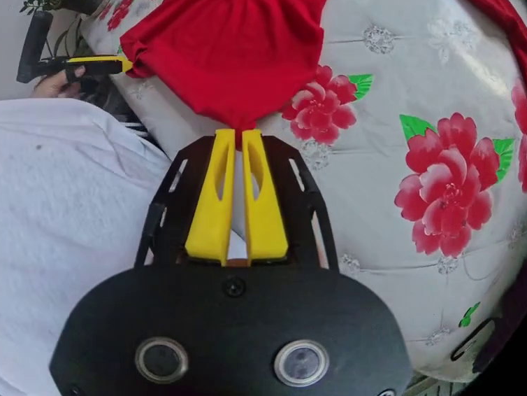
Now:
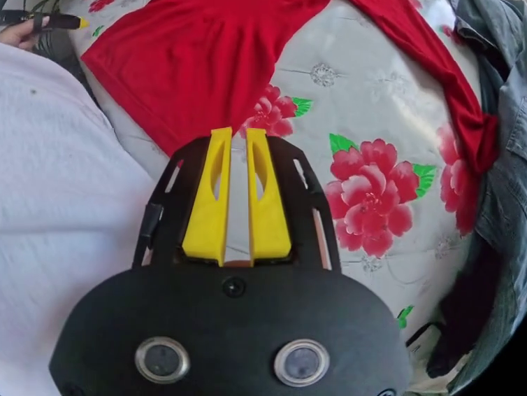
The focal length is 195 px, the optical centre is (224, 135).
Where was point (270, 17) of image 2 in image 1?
out of view
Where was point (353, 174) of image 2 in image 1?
[431, 163]
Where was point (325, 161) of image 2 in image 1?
[398, 151]
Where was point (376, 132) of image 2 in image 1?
[452, 104]
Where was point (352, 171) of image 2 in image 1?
[431, 160]
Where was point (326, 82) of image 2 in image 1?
[384, 49]
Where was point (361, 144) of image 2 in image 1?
[438, 123]
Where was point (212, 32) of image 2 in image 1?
[235, 16]
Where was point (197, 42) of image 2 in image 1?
[221, 32]
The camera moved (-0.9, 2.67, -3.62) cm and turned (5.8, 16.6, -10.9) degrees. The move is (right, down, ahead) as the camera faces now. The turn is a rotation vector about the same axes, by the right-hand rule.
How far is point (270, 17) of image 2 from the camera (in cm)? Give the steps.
In image 1: out of view, so can't triangulate
Depth by eye ≈ 28.2 cm
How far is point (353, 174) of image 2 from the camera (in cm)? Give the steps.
In image 1: (431, 163)
Lens distortion: too large to triangulate
Depth by eye ≈ 19.9 cm
